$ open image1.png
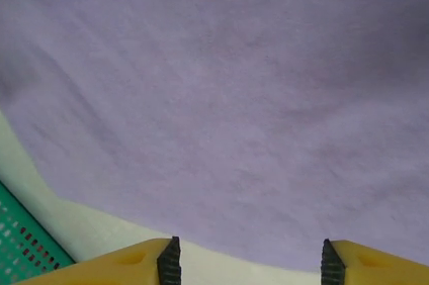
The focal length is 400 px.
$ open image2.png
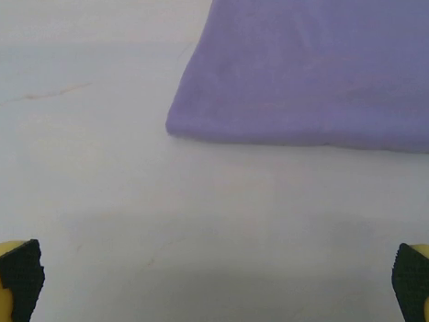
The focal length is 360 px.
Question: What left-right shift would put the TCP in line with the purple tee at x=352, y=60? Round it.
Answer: right by 4 inches

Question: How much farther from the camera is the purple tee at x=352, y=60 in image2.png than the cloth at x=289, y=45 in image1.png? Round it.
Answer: 4 inches

